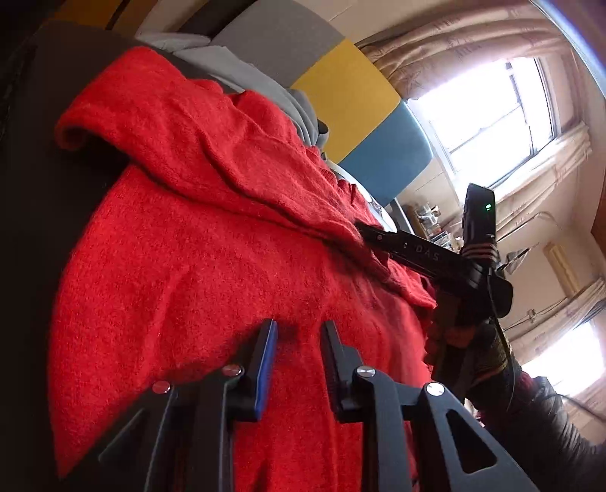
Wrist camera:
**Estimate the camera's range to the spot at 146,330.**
0.077 m.

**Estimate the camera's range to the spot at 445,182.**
1.346 m.

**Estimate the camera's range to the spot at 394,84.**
0.769 m.

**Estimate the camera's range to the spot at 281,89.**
0.578 m.

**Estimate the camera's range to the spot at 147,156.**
0.100 m.

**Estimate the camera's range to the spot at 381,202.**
1.109 m.

